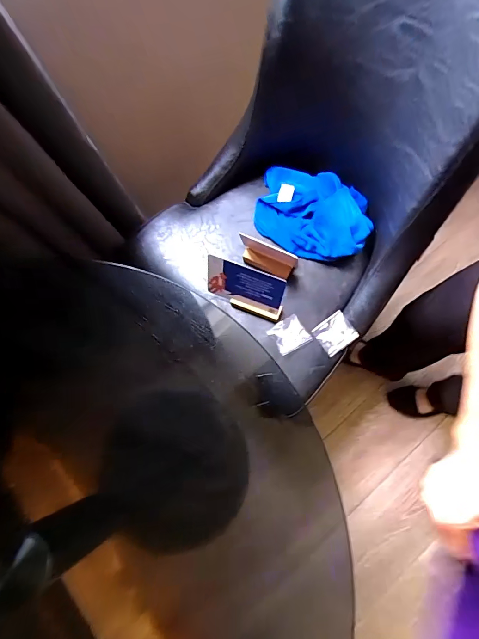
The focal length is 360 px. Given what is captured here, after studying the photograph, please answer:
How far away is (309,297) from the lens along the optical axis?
73.7 cm

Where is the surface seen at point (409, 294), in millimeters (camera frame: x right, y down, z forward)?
(600, -89, 1234)

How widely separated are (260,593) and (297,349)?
0.809 m

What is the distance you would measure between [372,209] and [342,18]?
329mm

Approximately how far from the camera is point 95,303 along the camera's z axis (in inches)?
41.27

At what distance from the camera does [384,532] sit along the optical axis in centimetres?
104.6

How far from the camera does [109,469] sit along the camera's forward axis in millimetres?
1113

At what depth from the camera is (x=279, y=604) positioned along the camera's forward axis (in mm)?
1054

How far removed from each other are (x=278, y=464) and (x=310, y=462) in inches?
4.15

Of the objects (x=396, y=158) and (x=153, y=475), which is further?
(x=153, y=475)

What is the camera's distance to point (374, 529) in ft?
3.445

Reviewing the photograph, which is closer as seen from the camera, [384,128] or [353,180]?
[384,128]

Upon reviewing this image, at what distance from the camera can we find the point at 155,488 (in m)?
1.118

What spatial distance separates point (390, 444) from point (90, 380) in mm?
921

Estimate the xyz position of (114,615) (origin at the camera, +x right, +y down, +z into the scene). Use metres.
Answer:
(-0.353, 0.843, 1.103)

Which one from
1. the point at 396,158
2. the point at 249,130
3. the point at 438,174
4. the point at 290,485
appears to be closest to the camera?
the point at 438,174

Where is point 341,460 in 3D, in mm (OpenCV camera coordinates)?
(308, 421, 1088)

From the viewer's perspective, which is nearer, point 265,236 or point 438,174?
point 438,174

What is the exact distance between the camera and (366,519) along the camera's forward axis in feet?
3.469

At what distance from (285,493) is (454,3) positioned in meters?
1.197

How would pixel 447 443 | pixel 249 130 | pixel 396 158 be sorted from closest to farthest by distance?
pixel 396 158
pixel 249 130
pixel 447 443

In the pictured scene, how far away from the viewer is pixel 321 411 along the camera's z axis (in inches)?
43.79

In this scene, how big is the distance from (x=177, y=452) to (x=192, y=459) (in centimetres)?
5.1
